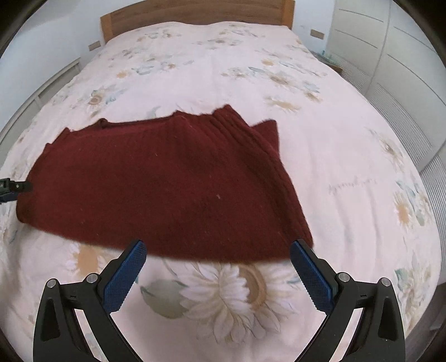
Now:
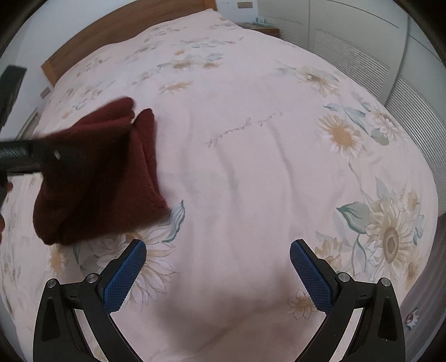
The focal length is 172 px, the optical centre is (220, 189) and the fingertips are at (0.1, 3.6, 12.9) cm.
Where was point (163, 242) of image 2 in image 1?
[288, 283]
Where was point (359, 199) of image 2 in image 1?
[405, 266]
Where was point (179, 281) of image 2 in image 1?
[295, 321]
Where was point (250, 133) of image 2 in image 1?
[357, 192]
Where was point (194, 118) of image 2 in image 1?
[316, 155]
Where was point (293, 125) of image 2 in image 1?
[381, 195]
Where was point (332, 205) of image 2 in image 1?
[393, 267]
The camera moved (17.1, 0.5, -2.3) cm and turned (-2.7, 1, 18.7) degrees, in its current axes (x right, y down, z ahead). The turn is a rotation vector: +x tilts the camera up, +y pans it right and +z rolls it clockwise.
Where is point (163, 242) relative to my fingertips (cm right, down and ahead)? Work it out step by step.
Match in image 1: (288, 283)
Lens distortion: too large to triangulate
Depth by eye ≈ 19.1 cm
Right of the camera ≈ -6.8 cm
Down from the camera ≈ 6.3 cm
From the fingertips = (right, down, depth) − fingertips = (-6.8, 6.3, 19.1) − (0.1, 3.6, 12.9) = (-6.9, 2.7, 6.2) cm
Between the fingers? no
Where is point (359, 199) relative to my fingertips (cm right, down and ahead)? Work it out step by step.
Match in image 1: (405, 266)
Lens distortion: too large to triangulate
Depth by eye ≈ 17.4 cm
Right of the camera ≈ 18.5 cm
Down from the camera ≈ 1.3 cm
From the fingertips = (right, down, depth) − fingertips = (18.5, 1.3, 17.4) − (0.1, 3.6, 12.9) = (18.4, -2.3, 4.5) cm
Between the fingers? no
